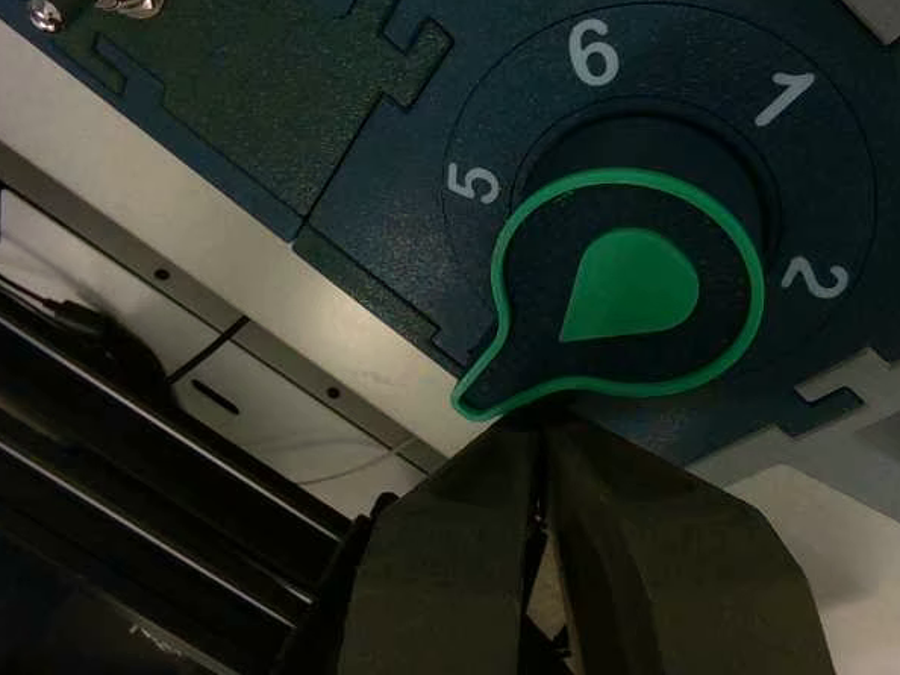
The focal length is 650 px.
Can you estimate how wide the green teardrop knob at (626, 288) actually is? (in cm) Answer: 4.0
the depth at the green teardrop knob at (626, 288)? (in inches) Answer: 3.7
